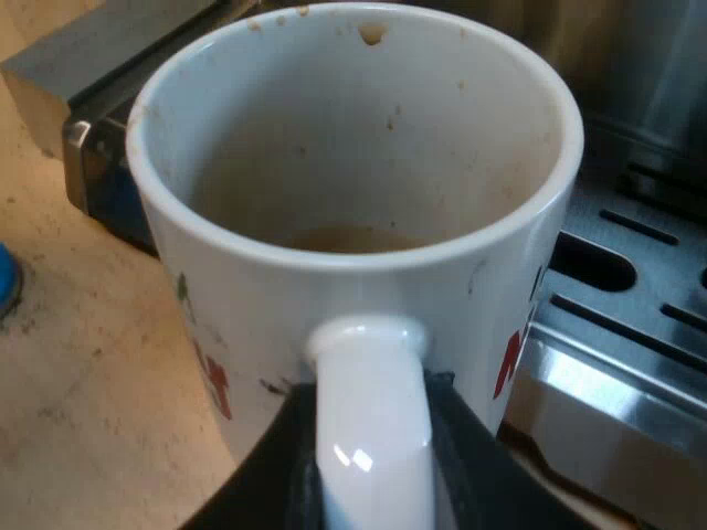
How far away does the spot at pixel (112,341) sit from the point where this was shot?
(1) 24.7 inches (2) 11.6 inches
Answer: (2) 11.6 inches
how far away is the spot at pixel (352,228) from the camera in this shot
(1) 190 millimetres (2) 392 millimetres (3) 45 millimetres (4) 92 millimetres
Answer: (1) 190 millimetres
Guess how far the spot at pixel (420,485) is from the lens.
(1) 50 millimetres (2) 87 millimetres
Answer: (2) 87 millimetres
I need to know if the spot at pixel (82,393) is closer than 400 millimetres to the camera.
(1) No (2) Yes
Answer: (2) Yes
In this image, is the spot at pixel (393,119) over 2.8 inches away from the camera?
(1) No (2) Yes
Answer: (2) Yes
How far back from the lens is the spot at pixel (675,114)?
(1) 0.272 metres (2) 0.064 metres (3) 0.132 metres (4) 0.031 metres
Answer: (1) 0.272 metres
